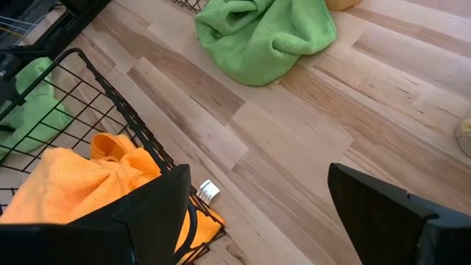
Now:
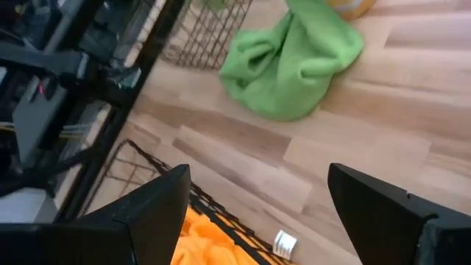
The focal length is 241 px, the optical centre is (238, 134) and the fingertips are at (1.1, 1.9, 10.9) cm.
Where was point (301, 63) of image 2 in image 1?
[276, 34]
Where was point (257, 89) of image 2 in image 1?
[229, 45]
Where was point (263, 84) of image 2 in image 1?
[235, 41]
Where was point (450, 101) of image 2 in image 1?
[379, 110]
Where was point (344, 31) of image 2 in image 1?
[324, 18]
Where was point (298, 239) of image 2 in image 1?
[221, 190]
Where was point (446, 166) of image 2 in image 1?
[356, 161]
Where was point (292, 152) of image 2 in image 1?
[241, 115]
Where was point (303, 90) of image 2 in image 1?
[270, 60]
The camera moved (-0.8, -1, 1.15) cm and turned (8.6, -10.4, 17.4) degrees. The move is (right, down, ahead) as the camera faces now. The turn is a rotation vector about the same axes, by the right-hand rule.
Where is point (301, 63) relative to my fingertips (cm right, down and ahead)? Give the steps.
Same point in image 1: (276, 34)
Lens distortion: small
With the camera's turn undone = (276, 34) rotated by (-8.6, 10.4, -17.4) degrees = (292, 58)
Shift in x = 292 − 301 = -9 px, too small to triangulate
Depth by eye ≈ 27.4 cm
Right of the camera = (x − centre x) × depth / focal length = (301 − 238) × 27.4 / 241 = 7.2 cm
Down from the camera = (y − centre y) × depth / focal length = (63 − 134) × 27.4 / 241 = -8.1 cm
Offset = (right, down, depth) − fingertips = (7.2, -8.1, 27.4) − (1.1, 1.9, 10.9) = (6.1, -10.0, 16.5) cm
Between the fingers? no
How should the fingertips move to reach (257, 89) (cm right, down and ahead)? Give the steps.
Same point in image 1: (229, 45)
Lens distortion: small
With the camera's turn undone = (229, 45) rotated by (-8.6, 10.4, -17.4) degrees = (252, 84)
Shift in x = 252 − 257 = -5 px, too small to triangulate
Depth by eye ≈ 33.6 cm
Right of the camera = (x − centre x) × depth / focal length = (257 − 238) × 33.6 / 241 = 2.6 cm
Down from the camera = (y − centre y) × depth / focal length = (89 − 134) × 33.6 / 241 = -6.3 cm
Offset = (right, down, depth) − fingertips = (2.6, -6.3, 33.6) − (1.1, 1.9, 10.9) = (1.5, -8.2, 22.7) cm
Between the fingers? no
